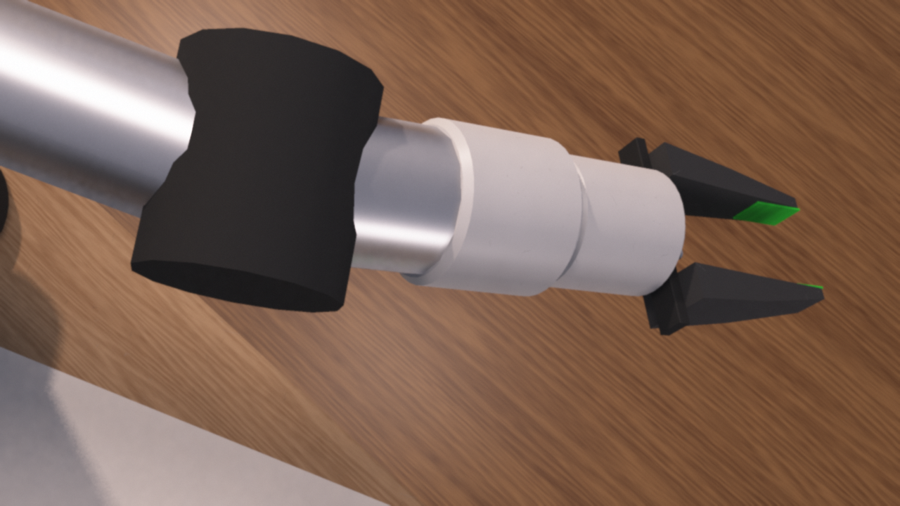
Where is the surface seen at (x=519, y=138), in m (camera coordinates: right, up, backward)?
(0.028, 0.046, -0.497)

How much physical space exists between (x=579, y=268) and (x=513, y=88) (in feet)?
3.919

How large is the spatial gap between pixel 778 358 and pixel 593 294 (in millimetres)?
255

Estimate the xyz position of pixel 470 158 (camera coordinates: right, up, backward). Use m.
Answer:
(0.008, 0.036, -0.470)

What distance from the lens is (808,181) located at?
1660mm

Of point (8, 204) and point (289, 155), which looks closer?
point (289, 155)

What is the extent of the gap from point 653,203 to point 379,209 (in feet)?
0.441

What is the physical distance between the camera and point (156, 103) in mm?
425

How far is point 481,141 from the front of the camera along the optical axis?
1.572 feet

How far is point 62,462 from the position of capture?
830 mm

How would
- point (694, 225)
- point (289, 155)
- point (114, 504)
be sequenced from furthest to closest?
point (694, 225), point (114, 504), point (289, 155)

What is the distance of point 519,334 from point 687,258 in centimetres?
24.8

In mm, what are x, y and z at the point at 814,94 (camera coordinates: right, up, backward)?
(502, 218, -1687)

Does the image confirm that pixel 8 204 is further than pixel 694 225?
No

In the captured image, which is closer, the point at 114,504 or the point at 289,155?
the point at 289,155

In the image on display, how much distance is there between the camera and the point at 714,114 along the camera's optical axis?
1.678 m

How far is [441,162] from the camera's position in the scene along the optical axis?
1.529ft

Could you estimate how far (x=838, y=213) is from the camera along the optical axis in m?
1.652

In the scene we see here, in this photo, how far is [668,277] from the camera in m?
0.542

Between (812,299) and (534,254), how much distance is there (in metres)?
0.171

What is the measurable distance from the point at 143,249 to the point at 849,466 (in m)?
1.341

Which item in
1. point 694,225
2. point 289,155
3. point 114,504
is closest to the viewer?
point 289,155

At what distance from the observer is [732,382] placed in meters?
1.601
